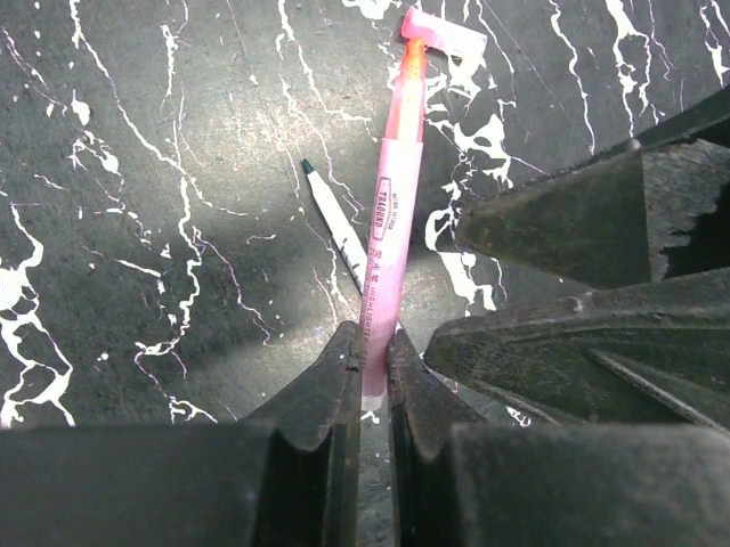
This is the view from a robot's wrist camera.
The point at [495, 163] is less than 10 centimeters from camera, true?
no

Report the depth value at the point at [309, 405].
~8.7 centimeters

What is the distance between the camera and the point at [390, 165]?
~12.9 centimeters

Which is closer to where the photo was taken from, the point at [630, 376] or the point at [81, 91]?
the point at [630, 376]

